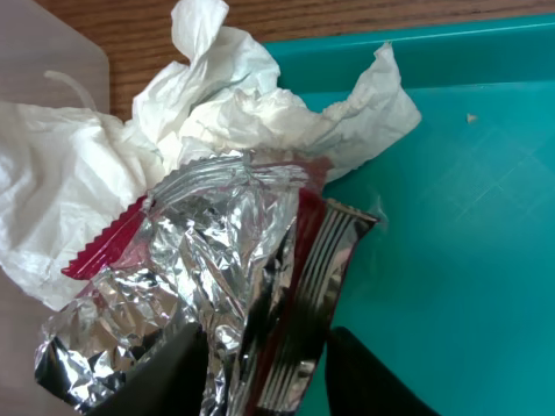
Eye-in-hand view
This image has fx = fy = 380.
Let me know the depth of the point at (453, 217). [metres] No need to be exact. Estimated at 0.13 m.
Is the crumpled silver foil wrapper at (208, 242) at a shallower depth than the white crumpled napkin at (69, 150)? yep
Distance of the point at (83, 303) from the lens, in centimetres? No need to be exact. I'd say 9 cm.
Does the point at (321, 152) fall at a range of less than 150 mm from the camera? yep
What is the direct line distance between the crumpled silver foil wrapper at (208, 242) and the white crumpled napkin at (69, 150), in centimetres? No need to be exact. Roughly 6 cm in a straight line.
